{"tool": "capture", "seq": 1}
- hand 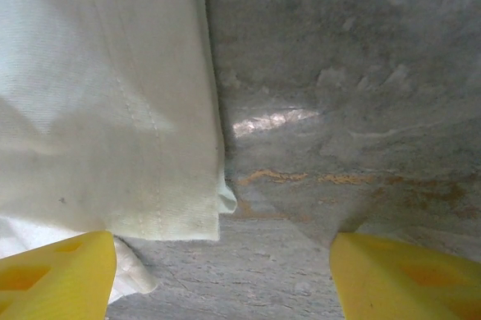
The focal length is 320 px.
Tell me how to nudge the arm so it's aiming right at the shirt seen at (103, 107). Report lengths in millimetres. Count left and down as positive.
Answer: [+31, -40]
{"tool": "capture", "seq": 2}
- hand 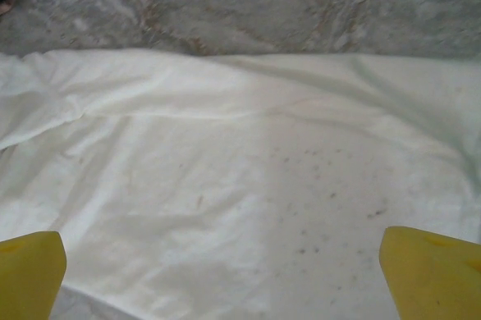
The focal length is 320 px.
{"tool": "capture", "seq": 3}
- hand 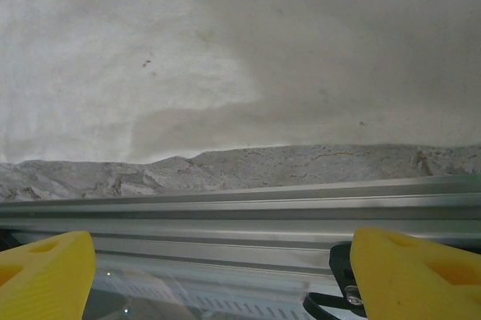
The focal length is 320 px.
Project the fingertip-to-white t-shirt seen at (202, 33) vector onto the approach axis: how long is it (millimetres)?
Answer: 72
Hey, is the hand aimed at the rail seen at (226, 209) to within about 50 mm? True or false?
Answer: False.
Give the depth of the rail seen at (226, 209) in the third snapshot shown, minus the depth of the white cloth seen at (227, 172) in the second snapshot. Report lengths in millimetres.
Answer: -85
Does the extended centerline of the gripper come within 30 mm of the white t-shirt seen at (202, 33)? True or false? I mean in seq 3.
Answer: False.
